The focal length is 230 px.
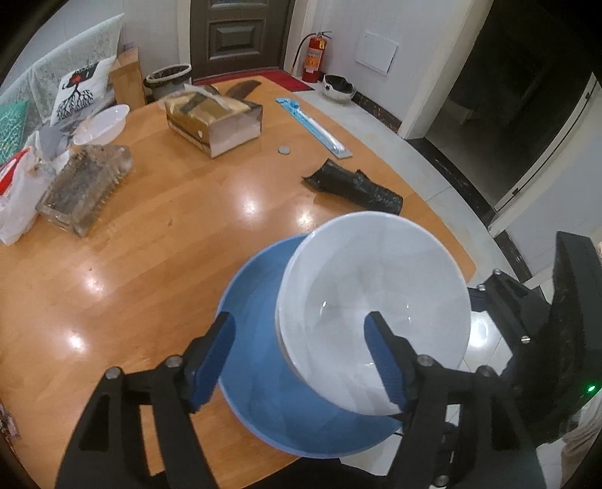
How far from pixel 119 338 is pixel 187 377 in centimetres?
19.1

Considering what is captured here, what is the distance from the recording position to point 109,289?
7.69 inches

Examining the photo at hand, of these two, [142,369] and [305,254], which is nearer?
[305,254]

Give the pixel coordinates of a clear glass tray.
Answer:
[85,187]

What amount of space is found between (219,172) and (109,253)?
18.7cm

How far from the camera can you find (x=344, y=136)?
38.8 centimetres

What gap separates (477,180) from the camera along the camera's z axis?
4.386 feet

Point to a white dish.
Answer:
(100, 124)

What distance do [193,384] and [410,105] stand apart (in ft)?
5.46

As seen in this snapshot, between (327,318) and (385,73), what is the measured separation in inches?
67.56

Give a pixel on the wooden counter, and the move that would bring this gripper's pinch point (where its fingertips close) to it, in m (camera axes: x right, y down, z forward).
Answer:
[131,263], offset (-0.195, -0.024, 0.085)

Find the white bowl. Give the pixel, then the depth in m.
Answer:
[372,301], 0.166 m

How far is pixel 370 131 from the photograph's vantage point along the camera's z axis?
1295mm

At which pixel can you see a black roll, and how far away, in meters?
(353, 186), 0.279 meters

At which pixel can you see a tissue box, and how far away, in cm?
[214, 122], 25.6 cm

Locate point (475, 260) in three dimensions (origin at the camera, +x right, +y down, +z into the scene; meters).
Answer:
(0.901, 0.034, 0.932)

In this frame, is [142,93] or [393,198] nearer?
[393,198]

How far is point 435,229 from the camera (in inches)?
12.50

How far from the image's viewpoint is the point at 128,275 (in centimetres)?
20.8

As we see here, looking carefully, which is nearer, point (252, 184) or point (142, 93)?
point (252, 184)

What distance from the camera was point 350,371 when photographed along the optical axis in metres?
0.13

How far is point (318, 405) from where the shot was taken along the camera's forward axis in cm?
17.6

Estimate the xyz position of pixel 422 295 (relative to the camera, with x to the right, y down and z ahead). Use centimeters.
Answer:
(8.9, 3.0, 14.9)
